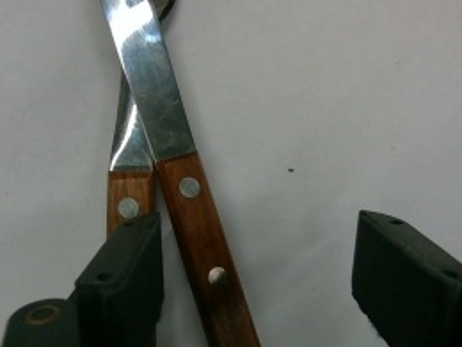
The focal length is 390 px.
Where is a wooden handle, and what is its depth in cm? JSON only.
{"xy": [196, 223], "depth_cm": 9.8}
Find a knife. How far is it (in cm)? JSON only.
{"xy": [130, 16], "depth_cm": 11.6}
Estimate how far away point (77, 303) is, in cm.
6.4
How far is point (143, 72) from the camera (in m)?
0.115
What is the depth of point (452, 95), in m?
0.130
